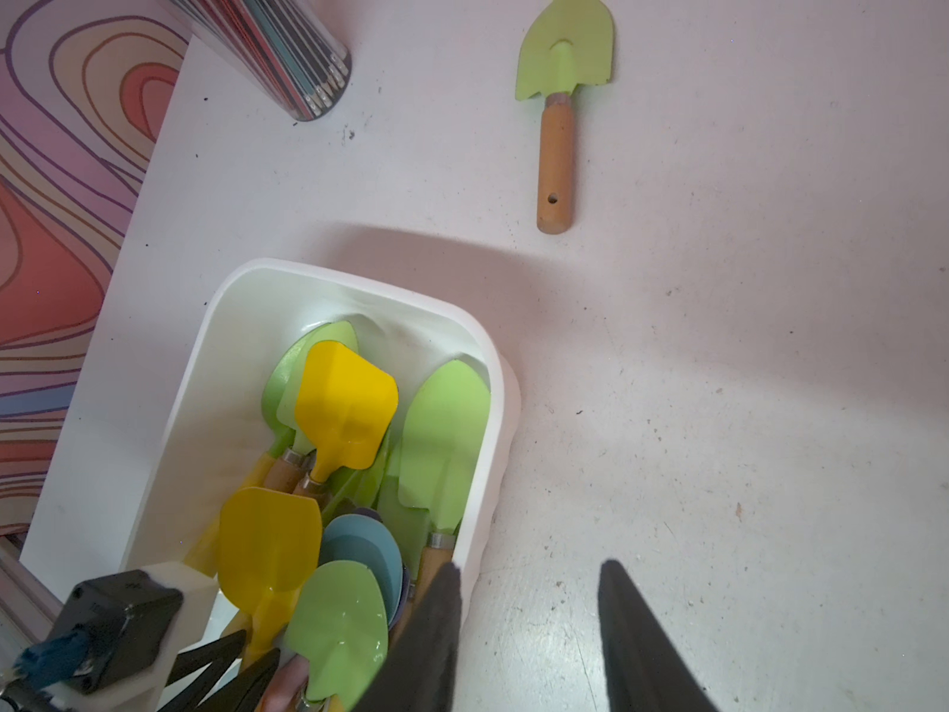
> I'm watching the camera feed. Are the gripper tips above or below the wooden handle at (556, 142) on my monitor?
below
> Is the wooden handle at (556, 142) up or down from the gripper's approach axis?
up
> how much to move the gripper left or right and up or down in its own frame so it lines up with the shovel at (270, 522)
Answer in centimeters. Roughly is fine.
left: 17 cm, down: 12 cm
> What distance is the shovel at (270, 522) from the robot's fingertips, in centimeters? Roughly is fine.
~24 cm
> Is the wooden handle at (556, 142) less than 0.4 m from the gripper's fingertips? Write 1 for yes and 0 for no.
1
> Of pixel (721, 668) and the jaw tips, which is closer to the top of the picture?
the jaw tips
